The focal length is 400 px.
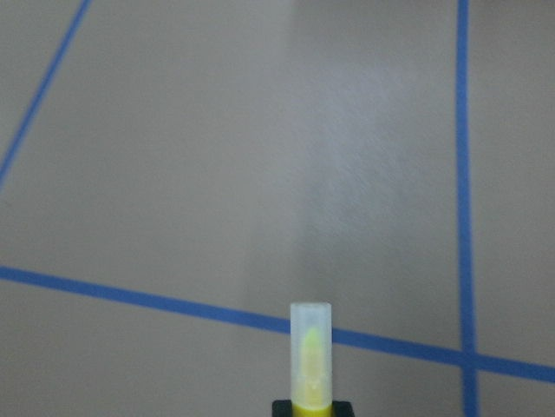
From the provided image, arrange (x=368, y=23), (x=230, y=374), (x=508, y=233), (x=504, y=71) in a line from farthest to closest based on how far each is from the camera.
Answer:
1. (x=368, y=23)
2. (x=504, y=71)
3. (x=508, y=233)
4. (x=230, y=374)

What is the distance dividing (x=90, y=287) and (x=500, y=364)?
10.99 inches

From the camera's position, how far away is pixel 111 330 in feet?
0.894

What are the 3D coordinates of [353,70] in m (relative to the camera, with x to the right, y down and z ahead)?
(0.064, -0.115, 0.339)

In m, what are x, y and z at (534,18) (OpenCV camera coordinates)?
(0.226, -0.166, 0.350)

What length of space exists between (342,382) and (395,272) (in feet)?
0.265

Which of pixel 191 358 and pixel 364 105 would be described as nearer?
pixel 191 358

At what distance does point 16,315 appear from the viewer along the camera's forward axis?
27.9 centimetres

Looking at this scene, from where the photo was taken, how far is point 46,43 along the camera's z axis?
1.199ft

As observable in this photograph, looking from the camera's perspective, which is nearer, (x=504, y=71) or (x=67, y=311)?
(x=67, y=311)

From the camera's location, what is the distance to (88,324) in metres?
0.275

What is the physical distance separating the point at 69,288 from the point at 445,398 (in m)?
0.261

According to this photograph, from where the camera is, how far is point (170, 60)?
0.352 meters

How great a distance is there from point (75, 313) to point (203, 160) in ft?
0.469

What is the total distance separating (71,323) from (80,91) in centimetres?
19.5

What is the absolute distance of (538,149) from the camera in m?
0.305

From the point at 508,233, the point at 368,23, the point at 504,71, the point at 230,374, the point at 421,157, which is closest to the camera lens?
the point at 230,374

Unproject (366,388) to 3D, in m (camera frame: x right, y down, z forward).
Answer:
(0.056, 0.114, 0.252)

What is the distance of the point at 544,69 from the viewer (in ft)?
1.086

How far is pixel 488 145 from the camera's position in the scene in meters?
0.308

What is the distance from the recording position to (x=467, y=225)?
28.6 centimetres

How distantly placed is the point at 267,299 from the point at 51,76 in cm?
27.3

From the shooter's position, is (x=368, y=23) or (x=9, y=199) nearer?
(x=9, y=199)
